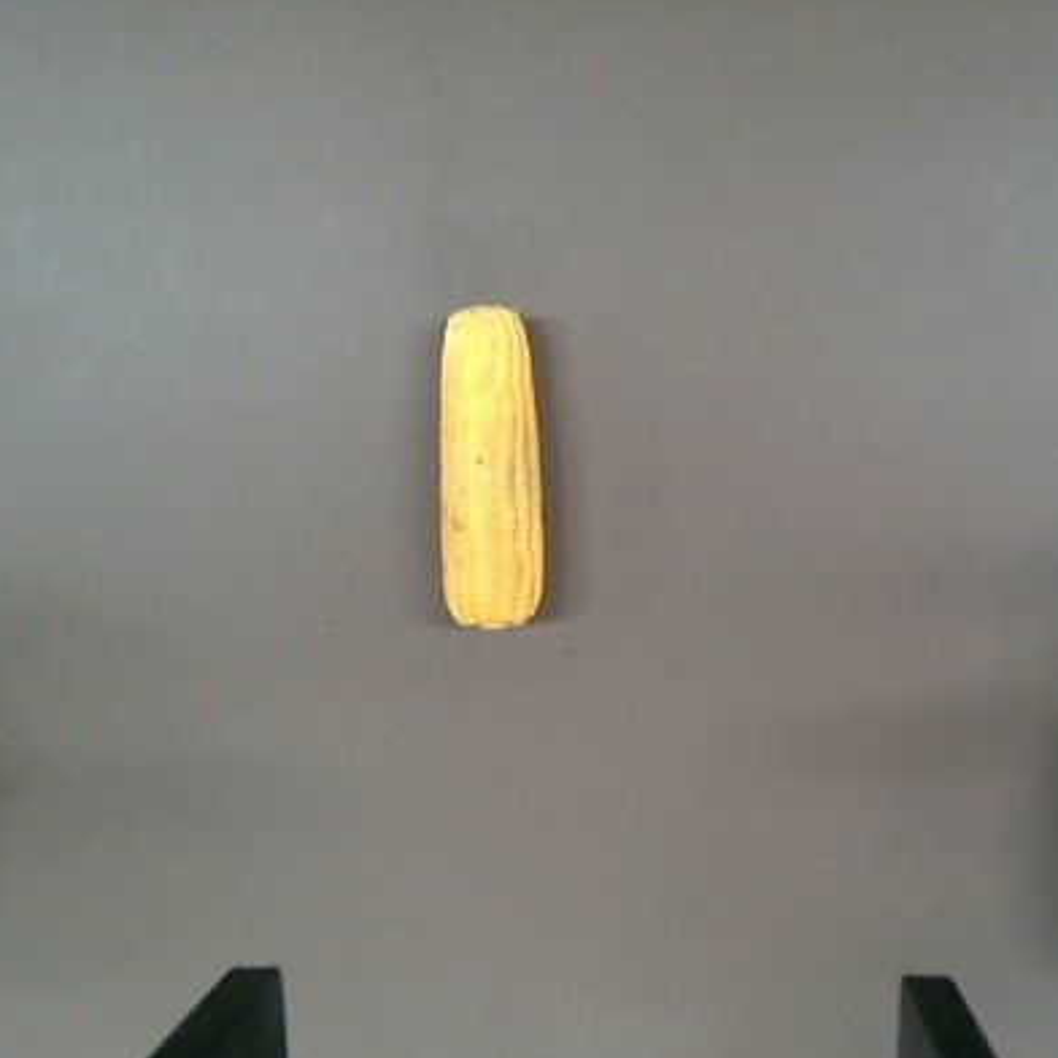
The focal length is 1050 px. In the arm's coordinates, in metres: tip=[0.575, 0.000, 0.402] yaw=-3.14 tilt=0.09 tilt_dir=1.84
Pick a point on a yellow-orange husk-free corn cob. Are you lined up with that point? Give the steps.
Yellow-orange husk-free corn cob: pixel (492, 495)
Going straight down, the gripper lands at: (624, 580)
Error right in the image: about -0.062 m
Error up in the image: about 0.051 m
Image right, in the arm's axes = (cos(yaw), sin(yaw)) = (cos(-3.14), sin(-3.14)) = (-1.000, -0.002)
Image up, in the arm's axes = (-sin(yaw), cos(yaw)) = (0.002, -1.000)
Move = error right * image right + error up * image up = -0.062 * (-1.000, -0.002) + 0.051 * (0.002, -1.000) = (0.062, -0.051) m
Goal = tip + move = (0.575, 0.000) + (0.062, -0.051) = (0.637, -0.051) m
Length of the move = sqrt(0.062^2 + (-0.051)^2) = 0.080 m
Lined up (within 0.02 m)? 0.080 >= 0.02, so no
